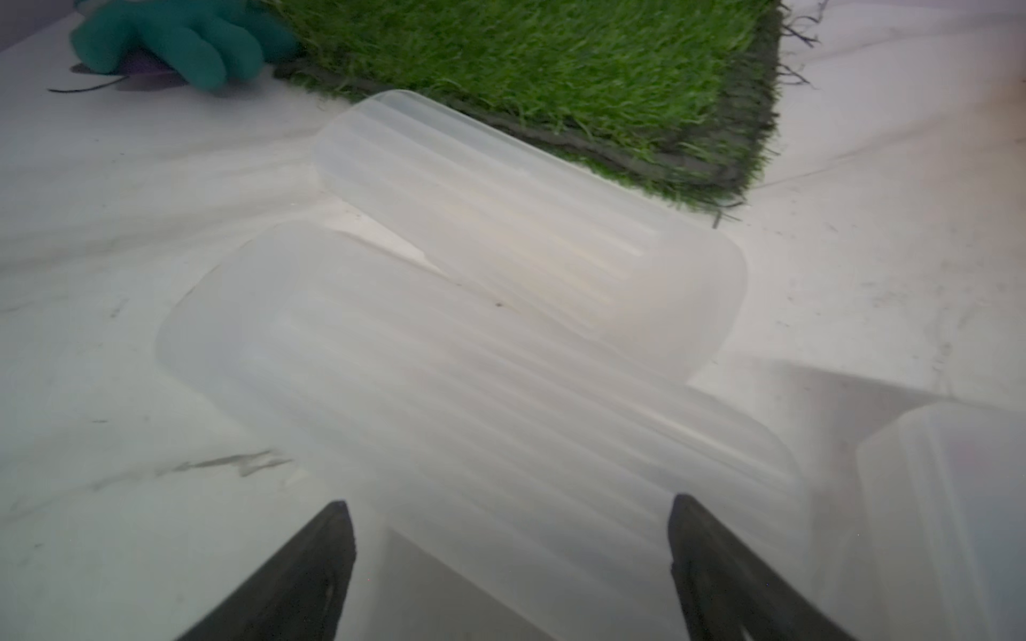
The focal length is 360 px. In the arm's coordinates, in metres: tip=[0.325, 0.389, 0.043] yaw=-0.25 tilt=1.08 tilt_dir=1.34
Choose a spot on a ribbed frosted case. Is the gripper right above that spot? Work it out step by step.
Ribbed frosted case: at (521, 450)
Spot straight below the gripper: (511, 530)
Offset right in the image ~ 0.004 m
Offset up in the image ~ 0.024 m
Image right, in the arm's axes = (cos(yaw), sin(yaw)) = (cos(-0.25), sin(-0.25)) = (0.969, -0.247)
Image up, in the arm's axes = (-sin(yaw), cos(yaw)) = (0.247, 0.969)
Move = offset right * image right + offset up * image up = 0.004 * (0.969, -0.247) + 0.024 * (0.247, 0.969) = (0.010, 0.022) m
New position = tip + move = (0.325, 0.389) + (0.010, 0.022) = (0.335, 0.411) m
Length of the move = sqrt(0.010**2 + 0.022**2) = 0.024 m
Lined up (within 0.02 m)? 0.024 >= 0.02, so no
